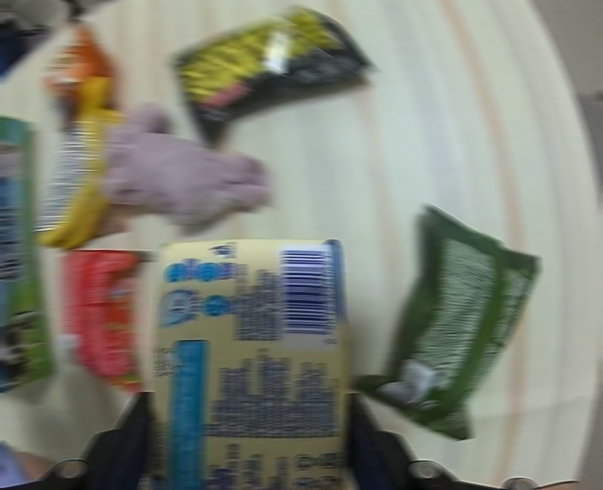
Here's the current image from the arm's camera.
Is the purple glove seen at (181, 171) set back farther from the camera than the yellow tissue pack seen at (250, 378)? yes
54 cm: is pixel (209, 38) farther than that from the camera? no
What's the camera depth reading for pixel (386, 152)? 20.3 cm
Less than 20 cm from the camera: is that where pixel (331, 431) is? yes
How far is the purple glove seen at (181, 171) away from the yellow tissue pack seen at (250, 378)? 13.9 cm
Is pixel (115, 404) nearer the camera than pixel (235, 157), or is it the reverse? pixel (235, 157)
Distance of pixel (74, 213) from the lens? 21.6 cm
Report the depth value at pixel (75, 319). 22.0 cm
